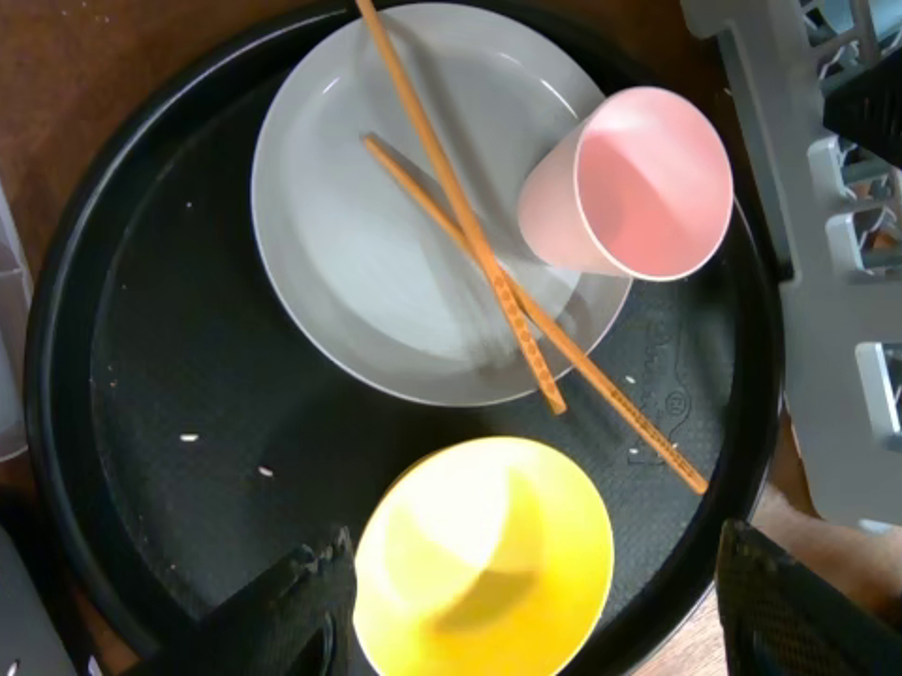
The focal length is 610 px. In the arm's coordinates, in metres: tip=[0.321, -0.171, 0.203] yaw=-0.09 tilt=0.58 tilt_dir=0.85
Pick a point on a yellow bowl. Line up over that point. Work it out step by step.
Yellow bowl: pixel (487, 543)
Spot straight below the gripper: (378, 410)
Offset right in the picture: about 0.055 m
Offset up in the picture: about -0.070 m
Picture right, in the arm's axes = (cos(yaw), sin(yaw)) = (cos(-0.09), sin(-0.09)) = (0.996, -0.090)
Picture up, in the arm's axes = (-sin(yaw), cos(yaw)) = (0.090, 0.996)
Move = offset right * picture right + offset up * picture up = 0.055 * (0.996, -0.090) + (-0.070) * (0.090, 0.996) = (0.048, -0.075) m
New position = tip + move = (0.321, -0.171) + (0.048, -0.075) = (0.369, -0.246) m
Length of the move = sqrt(0.048^2 + (-0.075)^2) = 0.089 m
Lined up already (within 0.02 m)? 0.089 >= 0.02, so no
